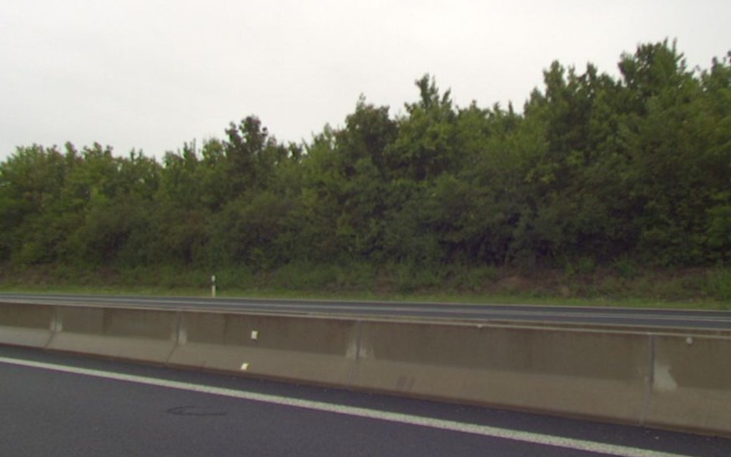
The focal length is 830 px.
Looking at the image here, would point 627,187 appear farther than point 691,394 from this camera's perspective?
Yes

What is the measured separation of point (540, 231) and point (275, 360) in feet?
87.6

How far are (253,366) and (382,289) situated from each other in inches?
1152

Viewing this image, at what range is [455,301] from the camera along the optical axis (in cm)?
3407

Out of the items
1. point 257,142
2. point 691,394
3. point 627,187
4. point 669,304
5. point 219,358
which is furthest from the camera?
point 257,142

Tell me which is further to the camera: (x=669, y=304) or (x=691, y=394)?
(x=669, y=304)

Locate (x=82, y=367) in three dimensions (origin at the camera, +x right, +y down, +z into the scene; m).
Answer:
(-4.23, 2.02, 12.31)

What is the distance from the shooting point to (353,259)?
42.6 meters

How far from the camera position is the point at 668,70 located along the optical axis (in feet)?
126

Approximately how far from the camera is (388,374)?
9.29 meters

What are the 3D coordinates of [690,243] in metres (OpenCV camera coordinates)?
(12.96, 0.61, 33.34)

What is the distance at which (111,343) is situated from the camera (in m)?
13.0

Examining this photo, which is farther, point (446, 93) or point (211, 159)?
point (211, 159)

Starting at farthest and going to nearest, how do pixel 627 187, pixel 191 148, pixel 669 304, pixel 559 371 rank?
pixel 191 148 → pixel 627 187 → pixel 669 304 → pixel 559 371

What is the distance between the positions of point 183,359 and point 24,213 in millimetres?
60386

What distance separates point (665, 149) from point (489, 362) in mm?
27176

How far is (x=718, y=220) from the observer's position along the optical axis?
31579 mm

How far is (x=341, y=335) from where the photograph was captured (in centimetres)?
987

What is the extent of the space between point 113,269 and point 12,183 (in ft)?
55.0

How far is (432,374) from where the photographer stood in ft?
29.1

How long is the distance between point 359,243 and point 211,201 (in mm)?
15342

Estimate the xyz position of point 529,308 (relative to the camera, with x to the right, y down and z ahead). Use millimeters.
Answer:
(5978, 2881, 30425)

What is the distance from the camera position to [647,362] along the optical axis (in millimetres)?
7396
